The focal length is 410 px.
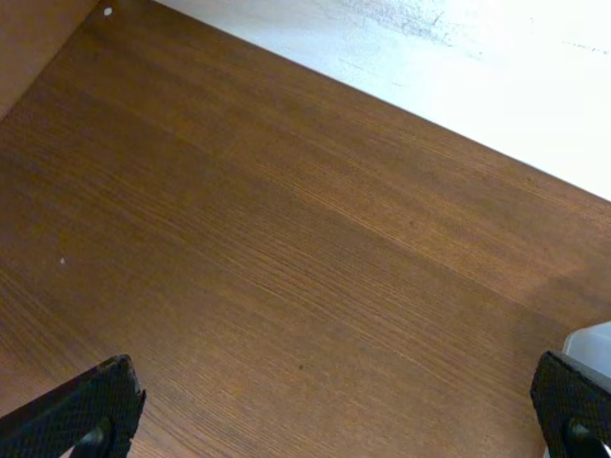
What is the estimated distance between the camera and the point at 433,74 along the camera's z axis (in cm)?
39.6

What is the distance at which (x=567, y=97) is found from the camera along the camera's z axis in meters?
0.333

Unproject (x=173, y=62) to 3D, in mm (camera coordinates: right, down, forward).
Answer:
(-158, -201, 513)

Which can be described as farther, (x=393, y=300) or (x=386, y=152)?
(x=386, y=152)

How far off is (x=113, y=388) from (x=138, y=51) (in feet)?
1.726

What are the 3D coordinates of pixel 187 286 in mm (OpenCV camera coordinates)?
(-119, 59, 435)

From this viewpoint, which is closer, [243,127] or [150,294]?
[150,294]

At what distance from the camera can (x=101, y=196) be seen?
47.1 centimetres

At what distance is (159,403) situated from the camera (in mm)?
406

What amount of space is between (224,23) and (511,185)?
386 mm

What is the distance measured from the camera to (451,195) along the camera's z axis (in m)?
0.437

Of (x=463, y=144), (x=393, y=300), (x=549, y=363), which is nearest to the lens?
(x=549, y=363)

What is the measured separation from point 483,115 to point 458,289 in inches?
7.09

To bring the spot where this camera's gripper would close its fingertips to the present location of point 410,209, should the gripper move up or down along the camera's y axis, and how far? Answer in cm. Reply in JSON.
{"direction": "up", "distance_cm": 5.5}

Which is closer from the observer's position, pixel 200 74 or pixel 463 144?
pixel 463 144

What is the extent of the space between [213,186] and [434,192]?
24.2cm

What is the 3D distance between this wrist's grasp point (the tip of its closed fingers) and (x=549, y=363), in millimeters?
47

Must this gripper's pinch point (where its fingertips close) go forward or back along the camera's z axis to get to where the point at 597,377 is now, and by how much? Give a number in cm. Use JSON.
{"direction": "back", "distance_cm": 2.2}

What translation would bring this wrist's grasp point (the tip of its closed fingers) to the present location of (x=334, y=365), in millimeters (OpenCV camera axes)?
(21, 99, 306)

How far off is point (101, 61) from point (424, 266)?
1.489 feet

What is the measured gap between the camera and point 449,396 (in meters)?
0.383

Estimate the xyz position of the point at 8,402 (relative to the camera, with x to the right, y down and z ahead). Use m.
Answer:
(-0.284, 0.167, 0.419)

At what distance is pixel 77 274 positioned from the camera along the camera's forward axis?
0.449m

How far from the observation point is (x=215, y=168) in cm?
46.9

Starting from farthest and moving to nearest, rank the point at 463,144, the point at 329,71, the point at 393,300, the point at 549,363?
1. the point at 329,71
2. the point at 463,144
3. the point at 393,300
4. the point at 549,363

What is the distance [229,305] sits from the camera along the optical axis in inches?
16.76

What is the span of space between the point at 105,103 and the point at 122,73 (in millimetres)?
44
